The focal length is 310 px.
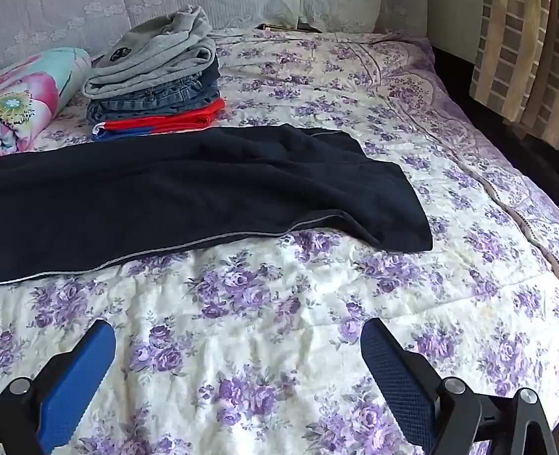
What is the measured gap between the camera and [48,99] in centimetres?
43.5

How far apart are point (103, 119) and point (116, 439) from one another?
0.48 m

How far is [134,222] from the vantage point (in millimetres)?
291

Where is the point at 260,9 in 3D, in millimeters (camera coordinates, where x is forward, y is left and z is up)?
(644, 28, 564)

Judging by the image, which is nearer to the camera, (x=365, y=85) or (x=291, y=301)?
(x=291, y=301)

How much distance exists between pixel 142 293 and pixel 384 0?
98.2 cm

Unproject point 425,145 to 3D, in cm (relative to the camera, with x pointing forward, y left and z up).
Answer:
(53.0, -28.6, 15.6)

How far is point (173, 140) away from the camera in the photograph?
348 mm

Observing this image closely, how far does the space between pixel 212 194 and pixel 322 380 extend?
0.730ft

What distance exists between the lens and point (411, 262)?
30.0 cm

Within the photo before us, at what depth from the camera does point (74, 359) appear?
7.1cm

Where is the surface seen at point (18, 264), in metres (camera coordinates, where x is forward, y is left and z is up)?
(0.229, 0.268, -0.037)

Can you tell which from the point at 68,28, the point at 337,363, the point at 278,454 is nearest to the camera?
the point at 278,454

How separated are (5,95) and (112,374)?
1.766 feet

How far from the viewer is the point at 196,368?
0.20 meters

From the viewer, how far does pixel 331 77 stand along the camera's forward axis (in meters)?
0.66

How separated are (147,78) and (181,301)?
37.3cm

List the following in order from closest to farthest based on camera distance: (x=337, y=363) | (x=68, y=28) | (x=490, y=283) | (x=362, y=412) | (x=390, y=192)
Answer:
(x=362, y=412) < (x=337, y=363) < (x=490, y=283) < (x=390, y=192) < (x=68, y=28)

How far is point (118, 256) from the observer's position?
0.26 metres

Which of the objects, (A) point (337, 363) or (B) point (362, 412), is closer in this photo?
(B) point (362, 412)

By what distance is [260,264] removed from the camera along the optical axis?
27.5 centimetres

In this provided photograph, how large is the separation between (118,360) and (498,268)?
0.41 meters
